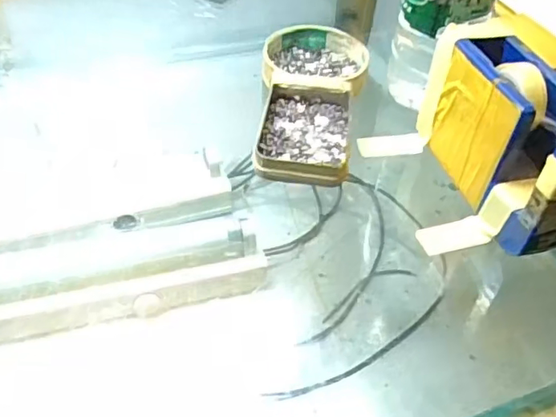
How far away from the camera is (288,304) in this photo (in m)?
0.50

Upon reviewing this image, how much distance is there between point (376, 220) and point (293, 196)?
9.1cm

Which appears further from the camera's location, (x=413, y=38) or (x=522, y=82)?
(x=413, y=38)

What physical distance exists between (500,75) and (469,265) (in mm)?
261

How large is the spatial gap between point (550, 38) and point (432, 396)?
0.34 meters

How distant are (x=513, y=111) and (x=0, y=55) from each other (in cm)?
62.1

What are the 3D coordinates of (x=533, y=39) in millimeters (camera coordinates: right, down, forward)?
(244, -161, 519)

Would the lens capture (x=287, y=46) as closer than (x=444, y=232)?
No

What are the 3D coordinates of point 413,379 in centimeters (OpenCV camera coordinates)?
(10.9, 13.8, 44.2)

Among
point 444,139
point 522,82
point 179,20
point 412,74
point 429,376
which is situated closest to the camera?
point 522,82

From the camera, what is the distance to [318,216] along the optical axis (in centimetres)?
56.7

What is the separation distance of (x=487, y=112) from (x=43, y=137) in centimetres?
84.2

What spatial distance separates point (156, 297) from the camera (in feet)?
1.53

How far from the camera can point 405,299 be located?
50.1 centimetres

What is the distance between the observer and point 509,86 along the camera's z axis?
300 millimetres

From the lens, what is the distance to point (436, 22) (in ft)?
1.20

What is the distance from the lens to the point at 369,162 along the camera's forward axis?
25.50 inches

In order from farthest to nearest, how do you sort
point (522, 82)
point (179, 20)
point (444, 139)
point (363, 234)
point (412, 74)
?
point (179, 20), point (363, 234), point (412, 74), point (444, 139), point (522, 82)

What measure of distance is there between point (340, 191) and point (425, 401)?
9.25 inches

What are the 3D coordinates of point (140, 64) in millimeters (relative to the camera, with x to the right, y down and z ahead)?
(-198, -209, 813)

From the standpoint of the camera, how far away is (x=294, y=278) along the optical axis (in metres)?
0.52

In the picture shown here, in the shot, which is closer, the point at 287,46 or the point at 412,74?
the point at 412,74

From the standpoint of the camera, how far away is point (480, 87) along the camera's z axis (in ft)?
1.04
